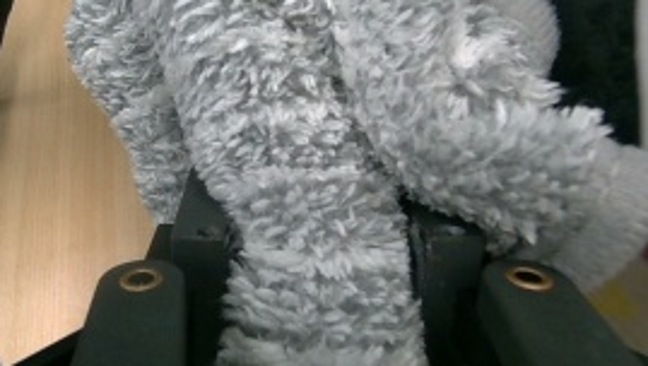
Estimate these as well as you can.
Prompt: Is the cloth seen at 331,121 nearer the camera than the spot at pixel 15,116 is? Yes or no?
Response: Yes.

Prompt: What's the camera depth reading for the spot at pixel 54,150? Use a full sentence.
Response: Relative to the camera, the spot at pixel 54,150 sits at a depth of 28.6 centimeters.

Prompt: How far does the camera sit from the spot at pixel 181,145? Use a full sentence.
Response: The distance between the camera and the spot at pixel 181,145 comes out to 10.6 centimeters.

